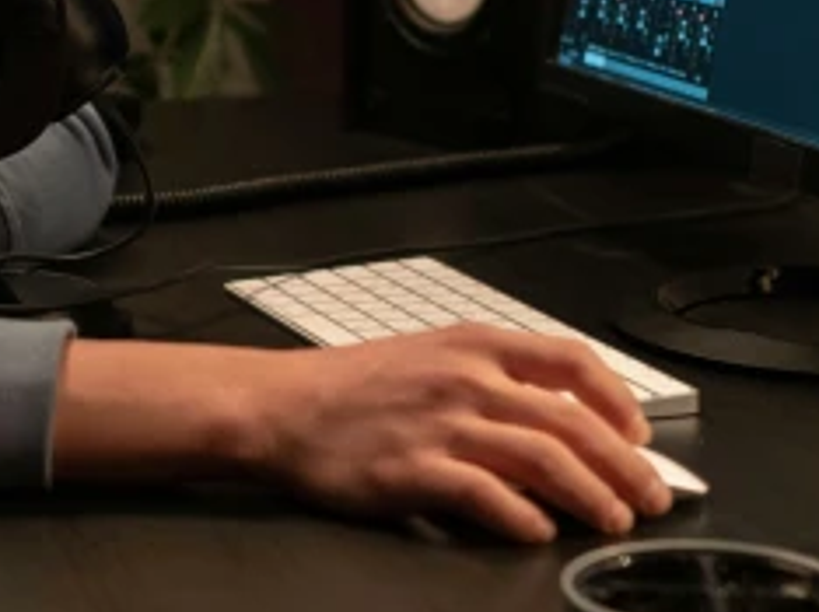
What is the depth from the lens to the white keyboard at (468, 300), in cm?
139.8
